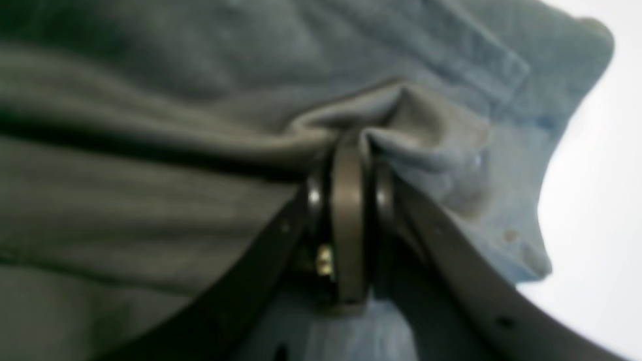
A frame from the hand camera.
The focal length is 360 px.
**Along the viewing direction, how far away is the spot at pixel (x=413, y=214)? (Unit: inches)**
~3.3 inches

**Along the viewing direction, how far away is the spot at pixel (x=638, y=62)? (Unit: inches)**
~6.5 inches

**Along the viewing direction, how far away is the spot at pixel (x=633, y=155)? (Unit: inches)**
~6.7 inches

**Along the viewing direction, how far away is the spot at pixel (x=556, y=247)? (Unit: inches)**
~6.2 inches

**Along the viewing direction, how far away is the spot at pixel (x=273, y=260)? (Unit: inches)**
~2.8 inches

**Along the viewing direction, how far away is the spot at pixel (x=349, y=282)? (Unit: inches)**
~3.7 inches

